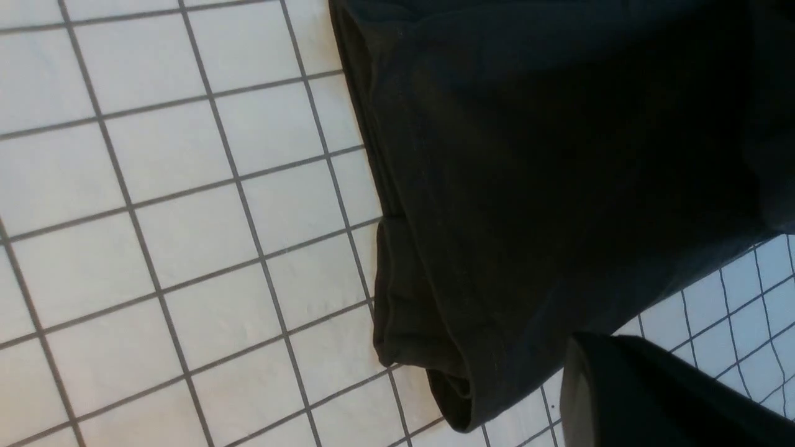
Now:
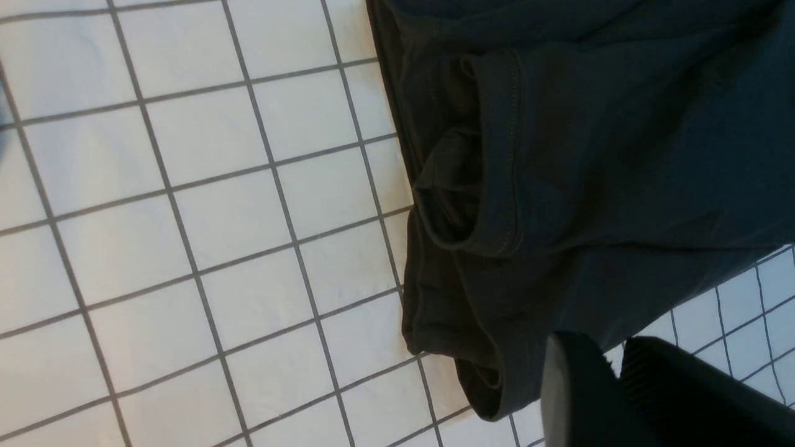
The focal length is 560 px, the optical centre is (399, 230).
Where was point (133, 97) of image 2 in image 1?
[91, 113]
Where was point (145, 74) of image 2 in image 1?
[104, 89]
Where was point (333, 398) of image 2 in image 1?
[303, 416]
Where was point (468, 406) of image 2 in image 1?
[441, 417]
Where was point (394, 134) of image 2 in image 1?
[361, 146]
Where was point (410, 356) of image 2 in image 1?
[381, 369]
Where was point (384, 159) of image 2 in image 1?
[351, 171]
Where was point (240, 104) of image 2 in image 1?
[202, 119]
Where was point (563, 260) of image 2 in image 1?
[531, 269]
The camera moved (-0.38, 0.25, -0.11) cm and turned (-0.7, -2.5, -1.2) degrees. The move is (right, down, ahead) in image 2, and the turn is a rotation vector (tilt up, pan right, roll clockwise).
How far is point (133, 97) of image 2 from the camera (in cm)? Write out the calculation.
Match in image 1: (91, 113)
Lens distortion: small
Corrected for the turn = (91, 113) rotated by (0.7, 2.5, 1.2) degrees = (124, 103)
Shift in x = 124 - 133 = -9 px, too small to triangulate
Depth by eye ≈ 23.8 cm
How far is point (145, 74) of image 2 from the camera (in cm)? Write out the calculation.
Match in image 1: (104, 89)
Lens distortion: small
Corrected for the turn = (104, 89) rotated by (0.7, 2.5, 1.2) degrees = (137, 79)
Shift in x = 137 - 145 = -8 px, too small to triangulate
Depth by eye ≈ 24.0 cm
